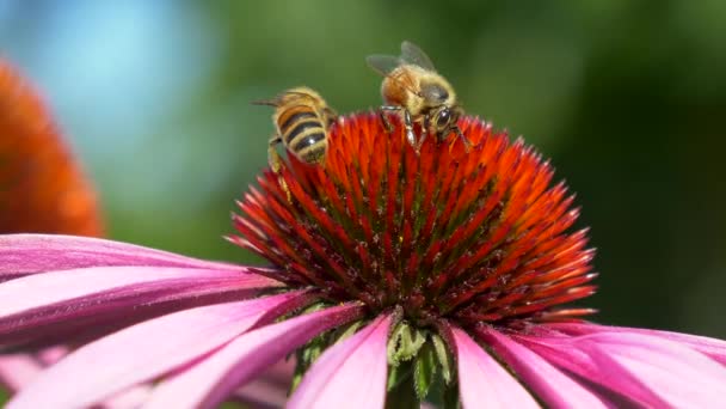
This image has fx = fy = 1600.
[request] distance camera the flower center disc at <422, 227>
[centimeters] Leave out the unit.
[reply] 16.3
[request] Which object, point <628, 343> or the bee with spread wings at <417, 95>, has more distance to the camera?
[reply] bee with spread wings at <417, 95>
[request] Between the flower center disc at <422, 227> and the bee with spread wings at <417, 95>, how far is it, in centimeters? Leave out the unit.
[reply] 1.9
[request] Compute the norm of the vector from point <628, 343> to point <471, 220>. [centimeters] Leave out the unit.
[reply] 3.0
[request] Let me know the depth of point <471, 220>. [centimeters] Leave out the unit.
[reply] 16.3
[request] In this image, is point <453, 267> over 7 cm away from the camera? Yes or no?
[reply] Yes.
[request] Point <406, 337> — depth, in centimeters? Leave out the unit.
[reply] 15.0
